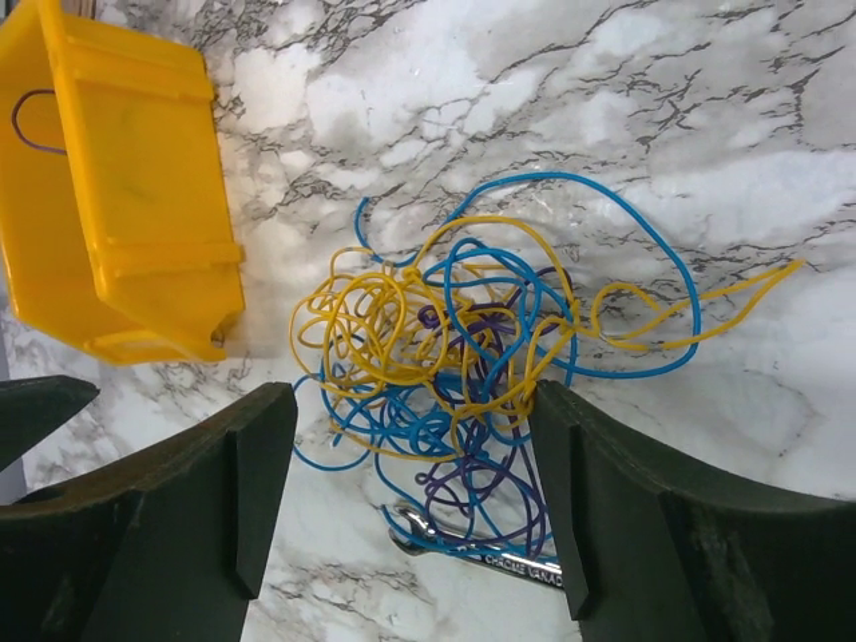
| distance, fingertips to the yellow bin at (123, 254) (cm) | 16.6 |
| the small wrench sideways correction (cm) | right 4.0 |
| depth at the small wrench (cm) | 21.9 |
